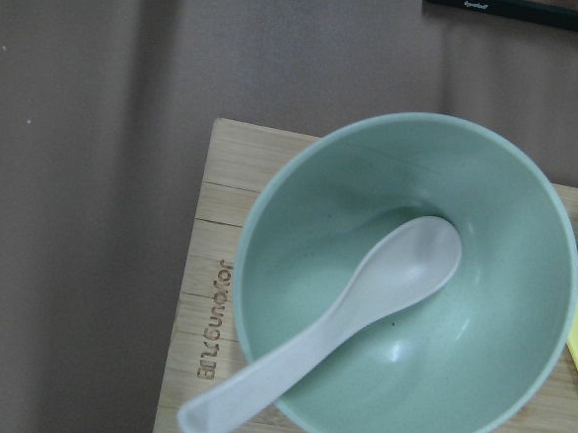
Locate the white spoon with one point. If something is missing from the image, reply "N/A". 348,319
